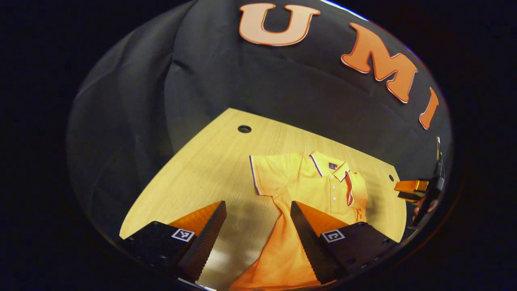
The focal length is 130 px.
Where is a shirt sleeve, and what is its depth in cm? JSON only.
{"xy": [275, 169], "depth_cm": 38.0}
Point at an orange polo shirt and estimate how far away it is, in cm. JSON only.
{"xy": [311, 179], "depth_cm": 35.0}
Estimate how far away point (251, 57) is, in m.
0.409
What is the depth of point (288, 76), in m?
0.426
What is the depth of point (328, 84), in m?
0.382
